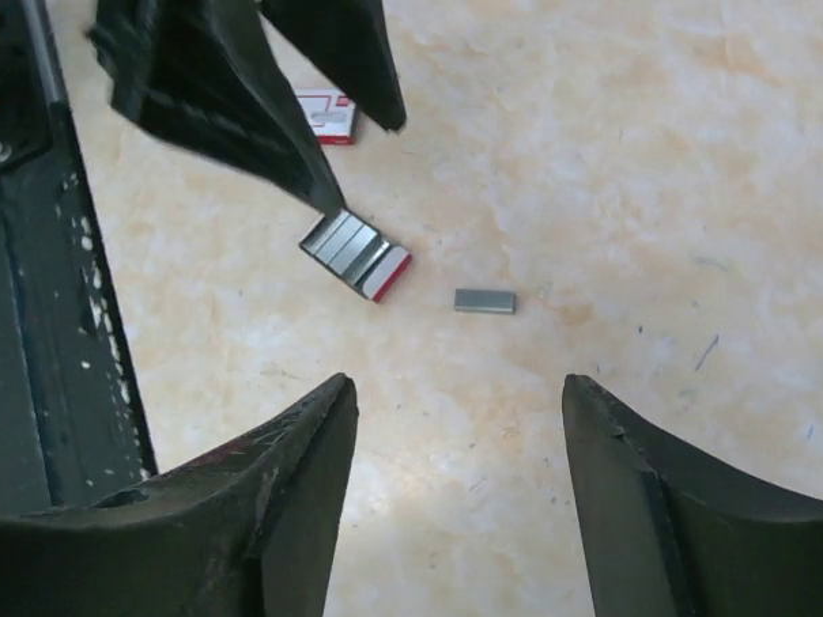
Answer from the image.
- Looking at the image, how far left or right of the fingertips is the white-and-red box seen at [327, 106]?
- left: 10 centimeters
- Along the approach vector, what's the offset from the TCP to the white-and-red box seen at [327, 106]?
- 30 centimeters
